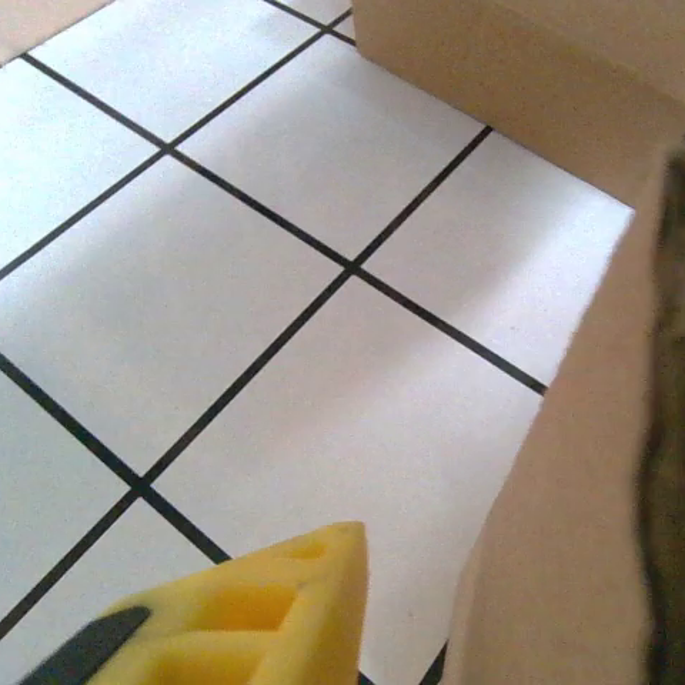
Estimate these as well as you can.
the box at (592,82) horizontal offset from tool tip: Right 2.2 inches.
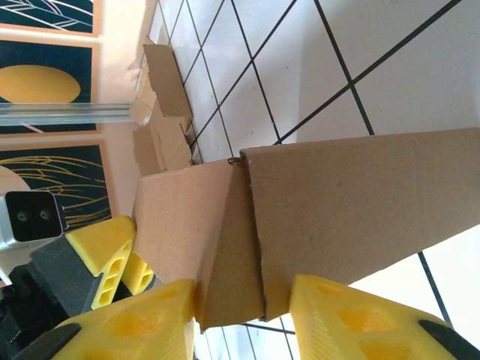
the box at (339,209) horizontal offset from tool tip: Right 1.2 inches.
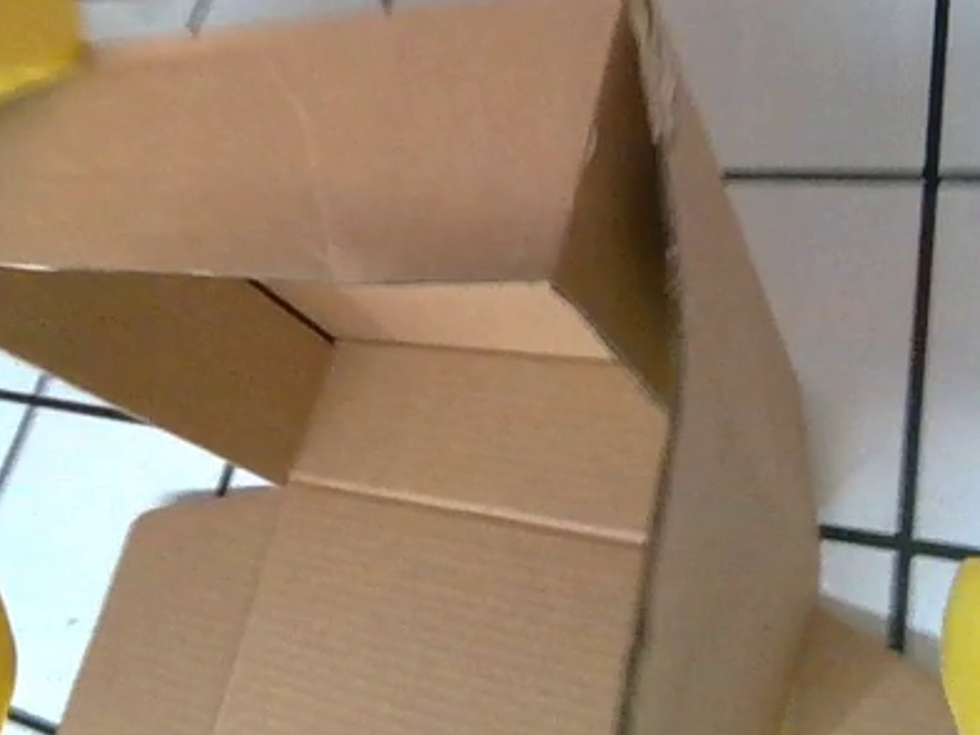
the box at (412,260) horizontal offset from tool tip: Left 0.3 inches.
